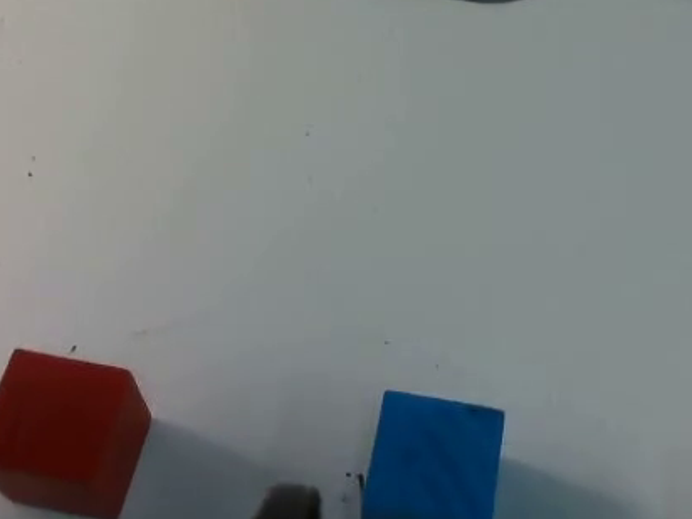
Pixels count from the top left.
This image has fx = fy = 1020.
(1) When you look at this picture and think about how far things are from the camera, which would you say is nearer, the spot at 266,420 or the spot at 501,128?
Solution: the spot at 266,420
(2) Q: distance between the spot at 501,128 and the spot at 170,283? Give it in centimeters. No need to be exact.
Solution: approx. 19 centimetres
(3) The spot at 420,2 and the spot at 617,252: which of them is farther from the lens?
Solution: the spot at 420,2
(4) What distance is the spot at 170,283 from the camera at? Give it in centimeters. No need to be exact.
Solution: approx. 49 centimetres
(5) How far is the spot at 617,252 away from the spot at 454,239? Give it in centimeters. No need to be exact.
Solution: approx. 8 centimetres
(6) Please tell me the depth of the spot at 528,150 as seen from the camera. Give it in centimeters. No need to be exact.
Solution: approx. 53 centimetres
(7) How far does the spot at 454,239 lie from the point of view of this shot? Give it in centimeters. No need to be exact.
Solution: approx. 51 centimetres
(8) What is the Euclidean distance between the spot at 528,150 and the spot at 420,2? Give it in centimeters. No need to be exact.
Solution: approx. 12 centimetres
